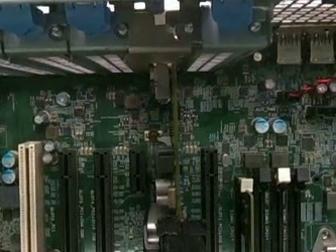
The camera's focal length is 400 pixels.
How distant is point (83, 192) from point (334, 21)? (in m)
0.164m
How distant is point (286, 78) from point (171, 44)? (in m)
0.126m
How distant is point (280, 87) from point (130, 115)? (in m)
0.088m
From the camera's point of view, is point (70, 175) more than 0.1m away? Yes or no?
yes
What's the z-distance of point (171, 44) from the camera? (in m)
0.122m
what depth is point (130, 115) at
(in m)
0.231m
